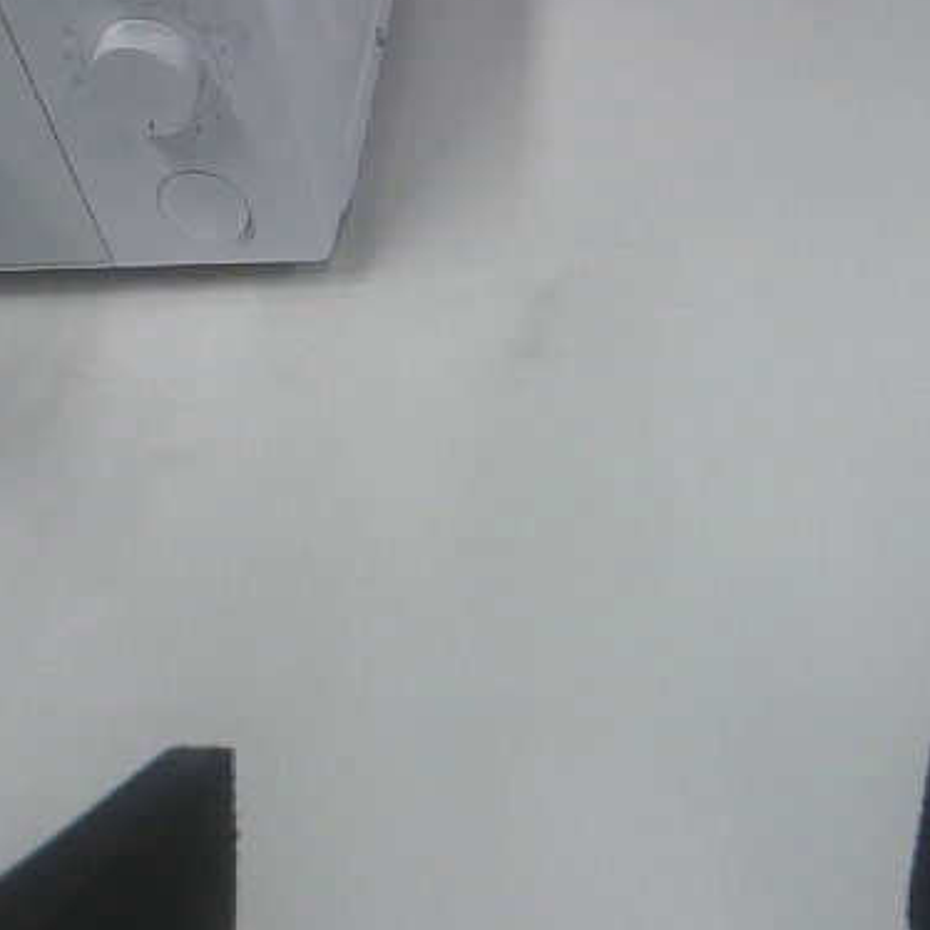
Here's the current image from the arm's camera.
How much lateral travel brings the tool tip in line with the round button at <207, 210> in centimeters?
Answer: Left: 13.5 cm
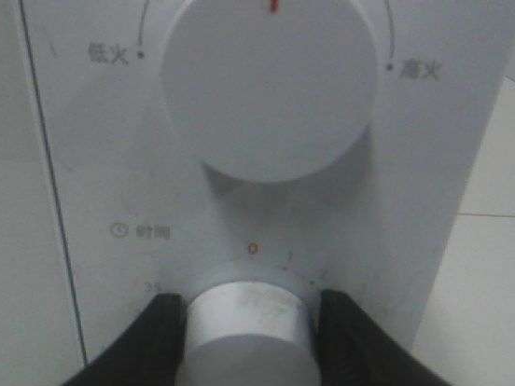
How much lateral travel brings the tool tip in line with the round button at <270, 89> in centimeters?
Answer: Right: 0.3 cm
